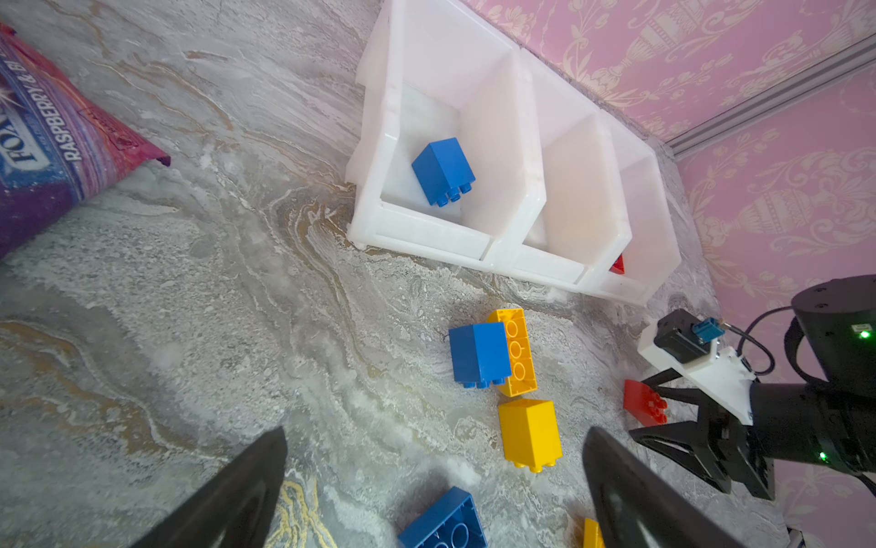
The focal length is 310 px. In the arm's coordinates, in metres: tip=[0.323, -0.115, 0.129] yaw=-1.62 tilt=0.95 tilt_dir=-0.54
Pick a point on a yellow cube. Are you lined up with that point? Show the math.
Yellow cube: pixel (531, 434)
Where the gripper would land if it went straight down: (330, 414)
Gap right in the picture: about 0.141 m
Gap up in the picture: about -0.017 m
Picture right, in the arm's axes = (cos(yaw), sin(yaw)) = (cos(-1.62), sin(-1.62)) = (-0.049, -0.999)
Picture up, in the arm's axes = (-sin(yaw), cos(yaw)) = (0.999, -0.049)
Move = gap right * picture right + gap up * picture up = 0.141 * (-0.049, -0.999) + (-0.017) * (0.999, -0.049) = (-0.024, -0.140) m
New position = tip + move = (0.323, -0.115) + (-0.024, -0.140) = (0.299, -0.255) m
Length of the move = sqrt((-0.024)^2 + (-0.140)^2) = 0.142 m
Lined up (within 0.02 m)? 0.142 >= 0.02, so no
